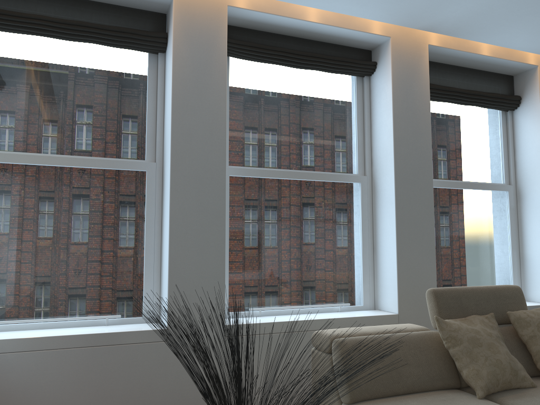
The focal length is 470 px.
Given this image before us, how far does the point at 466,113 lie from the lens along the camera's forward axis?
4721 millimetres

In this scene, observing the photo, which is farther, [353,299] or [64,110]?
[353,299]

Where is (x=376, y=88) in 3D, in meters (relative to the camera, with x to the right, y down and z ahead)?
(0.95, -1.02, 4.16)

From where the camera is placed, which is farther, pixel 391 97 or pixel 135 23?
pixel 391 97

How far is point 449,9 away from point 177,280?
2.82 metres

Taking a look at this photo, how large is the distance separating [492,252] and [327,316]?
205cm

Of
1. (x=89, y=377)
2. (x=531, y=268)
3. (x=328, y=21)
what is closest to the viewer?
(x=89, y=377)

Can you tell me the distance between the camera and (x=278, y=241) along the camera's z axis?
12.5ft

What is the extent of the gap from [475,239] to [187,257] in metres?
2.92

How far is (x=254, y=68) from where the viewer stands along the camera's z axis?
12.8ft

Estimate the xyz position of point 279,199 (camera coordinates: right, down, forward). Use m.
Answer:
(0.08, -0.02, 3.85)

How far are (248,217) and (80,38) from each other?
5.86 feet

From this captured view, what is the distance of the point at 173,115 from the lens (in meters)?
3.25

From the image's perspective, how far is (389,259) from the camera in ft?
12.8

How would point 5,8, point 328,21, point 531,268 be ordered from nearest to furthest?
point 5,8
point 328,21
point 531,268

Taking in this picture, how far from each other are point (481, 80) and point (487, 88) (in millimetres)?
103

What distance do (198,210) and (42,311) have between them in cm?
123

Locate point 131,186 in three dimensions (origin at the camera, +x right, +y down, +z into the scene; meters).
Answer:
(-1.02, -0.12, 3.42)

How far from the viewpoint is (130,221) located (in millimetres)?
3398

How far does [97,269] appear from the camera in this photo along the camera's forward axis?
3.29m

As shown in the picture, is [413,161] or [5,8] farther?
[413,161]

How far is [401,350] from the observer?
2.73 m

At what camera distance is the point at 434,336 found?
9.46 feet
